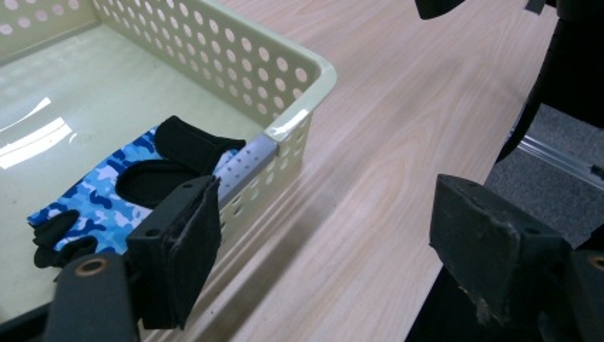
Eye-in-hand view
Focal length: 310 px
1. Does the camera see the spot at x=489, y=57 from a shorter distance than the basket at x=43, y=131? Return JSON.
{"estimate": false}
2. How far does the camera sit from the spot at x=24, y=204 (centimetres)? Return JSON.
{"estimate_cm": 20.0}
3. Does the spot at x=522, y=319 appear deeper in the image than the spot at x=67, y=76? Return JSON.
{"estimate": false}
4. Depth estimate for the spot at x=355, y=144, please. Report lengths in centimetres. Return JSON.
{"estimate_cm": 25.6}
5. If I'm looking through this camera, how far away is the spot at x=355, y=141 (centimetres)? Return JSON.
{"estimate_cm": 25.8}
6. Give an estimate of the distance between the spot at x=322, y=124 and the basket at x=43, y=131. Report lengths in centimetres. Return JSON.
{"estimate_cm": 21.7}
7. How far into the scene is the spot at x=322, y=124, counting from the camera (centimetres)? Return JSON.
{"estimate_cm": 26.4}
